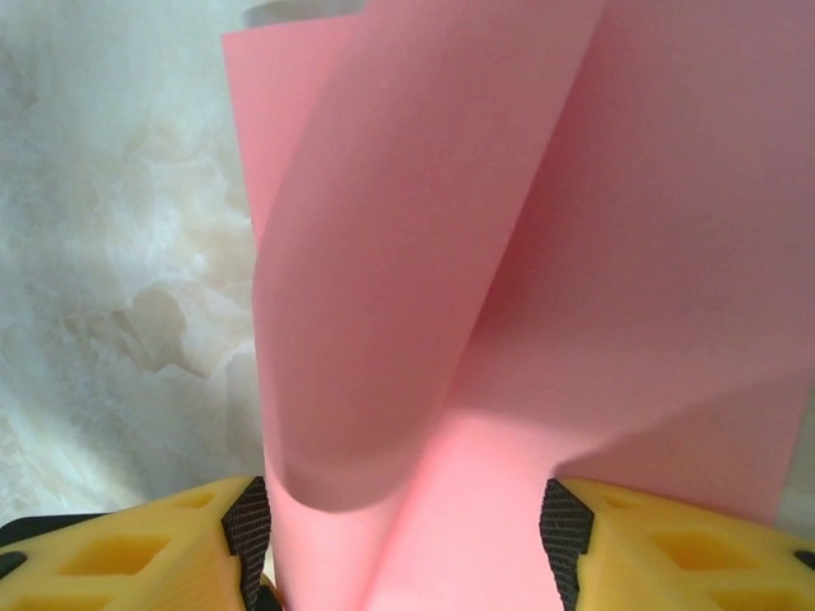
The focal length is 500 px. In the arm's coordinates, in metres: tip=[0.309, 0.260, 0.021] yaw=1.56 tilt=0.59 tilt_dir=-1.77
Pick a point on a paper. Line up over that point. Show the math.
Paper: at (634, 353)
Going straight down, the gripper lands at: (442, 466)
Error right in the image ≈ 0.032 m
Error up in the image ≈ 0.033 m
Image right, in the arm's axes = (cos(yaw), sin(yaw)) = (cos(1.56), sin(1.56)) = (0.011, 1.000)
Image up, in the arm's axes = (-sin(yaw), cos(yaw)) = (-1.000, 0.011)
Move = error right * image right + error up * image up = 0.032 * (0.011, 1.000) + 0.033 * (-1.000, 0.011) = (-0.033, 0.032) m
New position = tip + move = (0.309, 0.260) + (-0.033, 0.032) = (0.276, 0.292) m
Length of the move = sqrt((-0.033)^2 + 0.032^2) = 0.046 m
Lined up before the move (within 0.02 m)? 0.046 >= 0.02, so no
